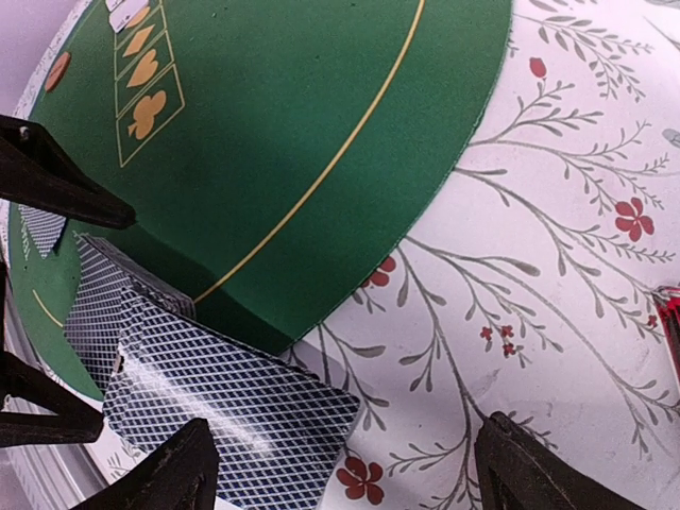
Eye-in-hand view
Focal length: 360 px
As for point (279, 165) and point (628, 444), the farther away is point (279, 165).
Between point (85, 276) and point (98, 478), the lens is nearest to point (85, 276).
Between point (83, 292) and point (611, 200), the one that comes first in depth is point (611, 200).
